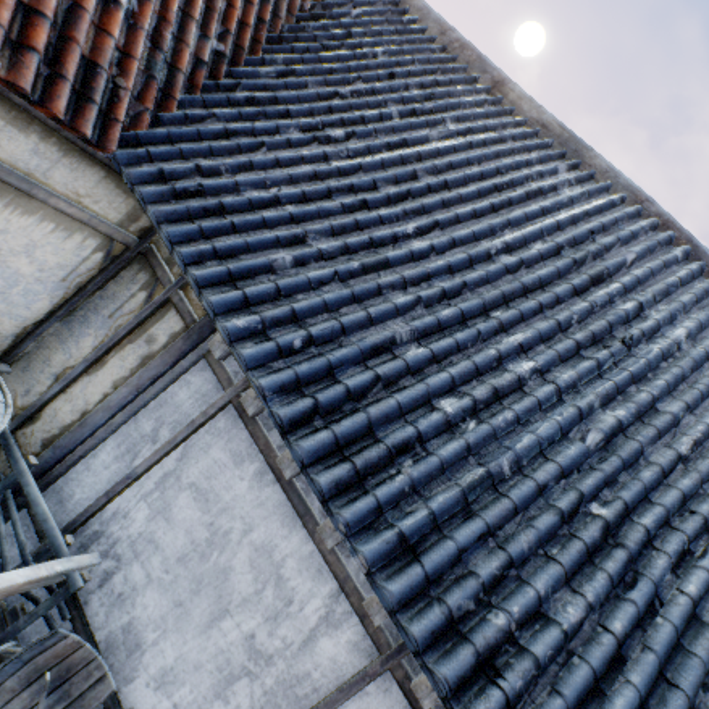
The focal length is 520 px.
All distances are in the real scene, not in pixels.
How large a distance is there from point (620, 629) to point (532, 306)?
78.0 inches

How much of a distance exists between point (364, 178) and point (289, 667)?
131 inches

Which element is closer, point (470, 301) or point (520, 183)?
point (470, 301)

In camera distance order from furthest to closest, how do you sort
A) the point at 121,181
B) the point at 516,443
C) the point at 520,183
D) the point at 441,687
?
1. the point at 520,183
2. the point at 121,181
3. the point at 516,443
4. the point at 441,687

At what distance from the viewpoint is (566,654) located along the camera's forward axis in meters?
2.23

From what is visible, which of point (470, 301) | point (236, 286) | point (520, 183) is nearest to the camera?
point (236, 286)

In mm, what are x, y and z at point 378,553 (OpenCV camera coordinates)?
(118, 871, 2281)

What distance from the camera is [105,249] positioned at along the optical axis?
4.16 meters

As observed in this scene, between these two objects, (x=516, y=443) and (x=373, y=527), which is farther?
(x=516, y=443)

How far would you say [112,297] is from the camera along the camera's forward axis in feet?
14.4

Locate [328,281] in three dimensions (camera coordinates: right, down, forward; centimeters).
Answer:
(-14, -45, 321)

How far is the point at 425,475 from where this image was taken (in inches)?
101

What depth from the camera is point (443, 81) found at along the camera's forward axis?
16.5ft

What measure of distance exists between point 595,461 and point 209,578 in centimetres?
259

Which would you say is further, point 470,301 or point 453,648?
point 470,301

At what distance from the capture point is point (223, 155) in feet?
12.1

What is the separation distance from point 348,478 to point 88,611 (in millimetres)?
2585

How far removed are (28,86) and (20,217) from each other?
1020mm

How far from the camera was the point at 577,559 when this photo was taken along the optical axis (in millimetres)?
2460

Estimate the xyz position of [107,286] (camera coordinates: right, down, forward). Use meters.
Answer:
(-1.98, -0.56, 4.44)

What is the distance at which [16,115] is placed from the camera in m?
3.11

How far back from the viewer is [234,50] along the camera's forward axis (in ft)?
14.4

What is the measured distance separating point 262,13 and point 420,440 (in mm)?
4153
